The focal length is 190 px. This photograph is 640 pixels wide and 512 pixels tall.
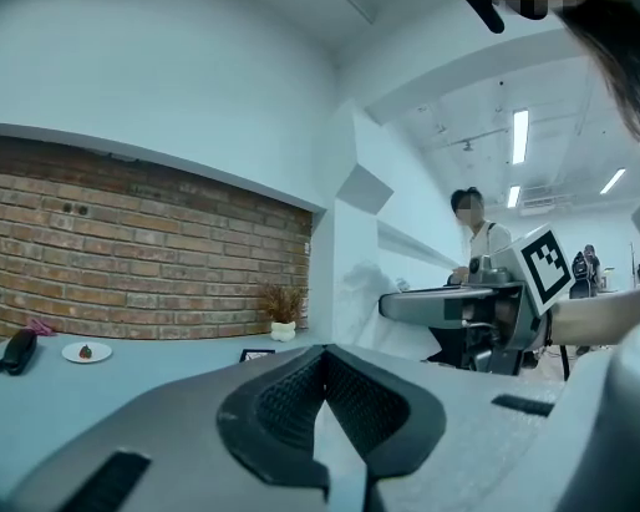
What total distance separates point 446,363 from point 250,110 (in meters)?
1.10

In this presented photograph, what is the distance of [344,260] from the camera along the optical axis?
39.33 inches

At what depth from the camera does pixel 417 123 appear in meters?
2.00

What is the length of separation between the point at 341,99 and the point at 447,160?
7.833 feet

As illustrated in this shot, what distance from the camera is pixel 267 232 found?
3.030ft

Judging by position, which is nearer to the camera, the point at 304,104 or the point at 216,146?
the point at 216,146

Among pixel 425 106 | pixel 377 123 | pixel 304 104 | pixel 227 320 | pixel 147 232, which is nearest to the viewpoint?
pixel 147 232

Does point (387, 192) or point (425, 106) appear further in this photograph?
point (425, 106)

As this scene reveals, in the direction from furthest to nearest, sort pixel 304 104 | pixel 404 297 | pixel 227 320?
pixel 304 104
pixel 227 320
pixel 404 297

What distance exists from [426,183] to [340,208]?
217.7 cm

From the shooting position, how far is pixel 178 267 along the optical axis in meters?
0.64

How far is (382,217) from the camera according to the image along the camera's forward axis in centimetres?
143.5

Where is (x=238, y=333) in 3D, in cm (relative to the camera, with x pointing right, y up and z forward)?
(-36.6, -34.9, 77.7)

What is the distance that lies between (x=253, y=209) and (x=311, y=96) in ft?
2.94

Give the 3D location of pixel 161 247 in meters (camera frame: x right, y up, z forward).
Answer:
(-0.610, 0.032, 0.599)

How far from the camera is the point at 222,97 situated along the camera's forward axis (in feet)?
2.10

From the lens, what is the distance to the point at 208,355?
0.53m

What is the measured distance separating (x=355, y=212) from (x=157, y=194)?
3.275 feet

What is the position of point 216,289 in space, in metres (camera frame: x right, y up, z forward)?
(-0.439, -0.143, 0.734)

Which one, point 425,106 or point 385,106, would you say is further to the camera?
point 425,106

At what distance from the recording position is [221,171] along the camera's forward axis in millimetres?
656

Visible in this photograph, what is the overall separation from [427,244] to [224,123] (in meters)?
2.32

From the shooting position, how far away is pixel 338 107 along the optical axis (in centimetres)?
116.0
